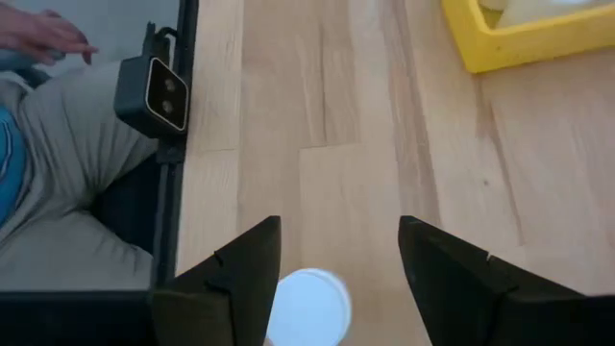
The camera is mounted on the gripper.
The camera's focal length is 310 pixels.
Q1. What's the camera depth reading for the spot at pixel (129, 300)?
Options: 5.5 centimetres | 3.5 centimetres | 8.6 centimetres | 13.5 centimetres
A1. 3.5 centimetres

Q2. Tell me how far it is between the spot at pixel (468, 130) and the spot at pixel (560, 153).
Options: 6.0 centimetres | 10.6 centimetres
A2. 6.0 centimetres

Q3. Estimate how far from the lens the spot at pixel (19, 308) is.
Options: 5.8 centimetres | 9.7 centimetres | 3.5 centimetres
A3. 3.5 centimetres

Q4. What's the distance between the spot at pixel (571, 265) and the spot at pixel (19, 308)?
Options: 15.4 centimetres | 40.7 centimetres | 25.0 centimetres | 66.3 centimetres
A4. 25.0 centimetres

Q5. the depth at the spot at pixel (468, 130)?
Options: 22.2 centimetres | 42.0 centimetres
A5. 22.2 centimetres

Q6. What's the z-distance of the spot at pixel (249, 198) from the camera?
Options: 7.4 centimetres | 13.1 centimetres | 4.2 centimetres | 23.2 centimetres
A6. 23.2 centimetres

Q7. What's the distance from my viewpoint to the spot at pixel (394, 157)?
Options: 40.8 centimetres | 22.4 centimetres
A7. 22.4 centimetres

